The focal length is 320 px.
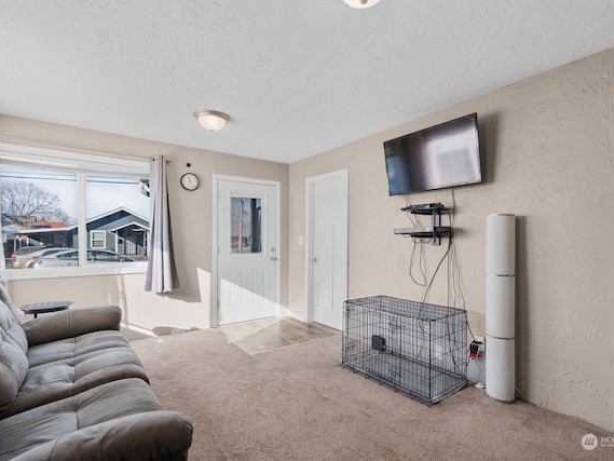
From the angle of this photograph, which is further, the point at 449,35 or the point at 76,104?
the point at 76,104

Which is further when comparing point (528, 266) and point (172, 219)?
point (172, 219)

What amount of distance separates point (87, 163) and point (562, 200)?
14.6 ft

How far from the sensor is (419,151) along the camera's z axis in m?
3.00

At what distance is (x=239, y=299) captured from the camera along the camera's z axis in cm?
469

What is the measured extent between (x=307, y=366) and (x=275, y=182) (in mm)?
2849

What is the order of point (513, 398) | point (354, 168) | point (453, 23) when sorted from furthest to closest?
point (354, 168) > point (513, 398) > point (453, 23)

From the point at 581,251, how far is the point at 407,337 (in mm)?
1610

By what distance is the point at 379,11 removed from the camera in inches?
67.1

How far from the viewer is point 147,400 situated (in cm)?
150

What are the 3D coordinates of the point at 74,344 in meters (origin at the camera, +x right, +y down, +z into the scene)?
(-1.61, 0.80, 2.31)

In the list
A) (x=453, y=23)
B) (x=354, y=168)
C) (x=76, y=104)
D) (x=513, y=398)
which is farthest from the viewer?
(x=354, y=168)

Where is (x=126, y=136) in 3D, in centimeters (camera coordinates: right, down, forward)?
(-210, -109, 385)

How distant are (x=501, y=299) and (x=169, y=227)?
3559 millimetres

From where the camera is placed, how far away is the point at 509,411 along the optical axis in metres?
2.22

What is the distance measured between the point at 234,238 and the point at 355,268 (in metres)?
1.82

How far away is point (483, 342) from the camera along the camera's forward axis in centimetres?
257

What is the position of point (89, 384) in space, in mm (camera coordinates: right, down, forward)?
(-1120, 795, 1704)

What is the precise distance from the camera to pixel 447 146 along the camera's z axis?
275cm

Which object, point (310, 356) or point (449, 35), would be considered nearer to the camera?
point (449, 35)

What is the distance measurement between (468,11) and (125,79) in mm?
2346

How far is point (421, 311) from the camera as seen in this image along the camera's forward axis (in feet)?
9.71

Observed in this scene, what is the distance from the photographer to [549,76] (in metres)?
2.26
